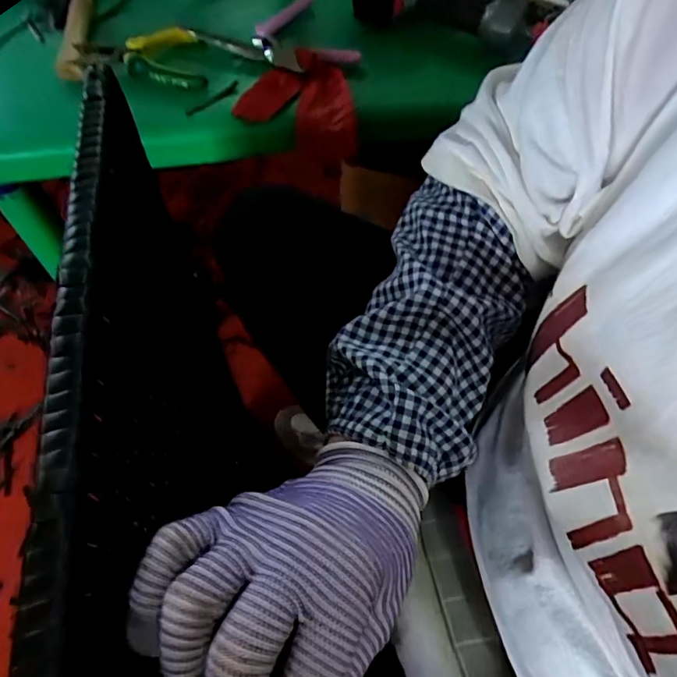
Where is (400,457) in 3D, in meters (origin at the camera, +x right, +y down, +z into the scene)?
(0.031, 0.060, 0.256)

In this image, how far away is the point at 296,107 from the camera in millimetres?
522

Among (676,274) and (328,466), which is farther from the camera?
(328,466)

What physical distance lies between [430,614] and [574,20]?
0.452 metres

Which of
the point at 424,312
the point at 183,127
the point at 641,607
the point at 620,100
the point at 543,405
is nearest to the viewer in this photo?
the point at 641,607

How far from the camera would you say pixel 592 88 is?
0.229 meters

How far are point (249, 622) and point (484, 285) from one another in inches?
8.48

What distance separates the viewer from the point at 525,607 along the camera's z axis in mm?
311

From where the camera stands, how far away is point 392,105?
548 mm

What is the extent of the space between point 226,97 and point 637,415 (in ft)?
1.648

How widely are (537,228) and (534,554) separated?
0.193 m

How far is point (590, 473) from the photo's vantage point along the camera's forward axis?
226 millimetres

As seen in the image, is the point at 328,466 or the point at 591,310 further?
the point at 328,466

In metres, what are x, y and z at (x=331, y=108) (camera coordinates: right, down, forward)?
(-0.007, -0.232, 0.512)

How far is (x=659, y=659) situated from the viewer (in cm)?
19.1

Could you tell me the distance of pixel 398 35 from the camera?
0.623 meters

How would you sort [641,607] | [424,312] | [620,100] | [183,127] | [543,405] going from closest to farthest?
1. [641,607]
2. [620,100]
3. [543,405]
4. [424,312]
5. [183,127]

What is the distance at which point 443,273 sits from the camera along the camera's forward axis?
11.91 inches

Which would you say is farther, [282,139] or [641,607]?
[282,139]

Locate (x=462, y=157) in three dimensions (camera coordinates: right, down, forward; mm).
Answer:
(72, -105, 294)

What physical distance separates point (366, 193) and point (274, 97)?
0.300m

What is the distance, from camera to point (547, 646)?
0.300m

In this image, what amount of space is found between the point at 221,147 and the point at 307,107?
99 mm
